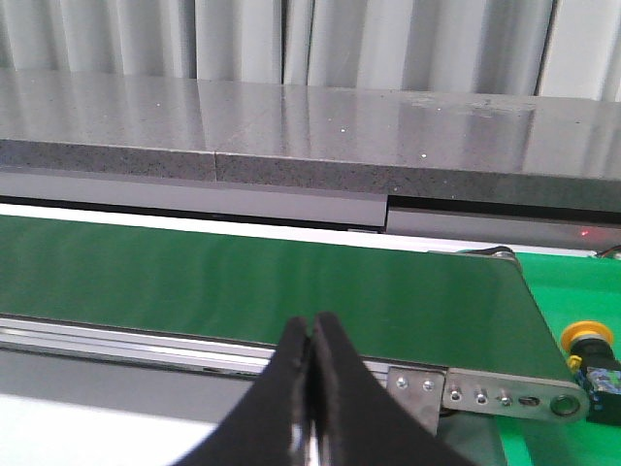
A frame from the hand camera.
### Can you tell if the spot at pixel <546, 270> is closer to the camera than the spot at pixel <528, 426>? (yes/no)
no

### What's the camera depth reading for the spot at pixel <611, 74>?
around 1049 mm

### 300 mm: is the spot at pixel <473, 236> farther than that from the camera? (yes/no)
yes

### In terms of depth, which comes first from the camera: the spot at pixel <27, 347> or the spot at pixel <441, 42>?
the spot at pixel <27, 347>

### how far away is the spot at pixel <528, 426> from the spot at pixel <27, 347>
around 354 mm

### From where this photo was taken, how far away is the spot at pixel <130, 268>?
around 387 mm

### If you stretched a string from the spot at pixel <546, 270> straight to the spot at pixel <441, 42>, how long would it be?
around 792 mm

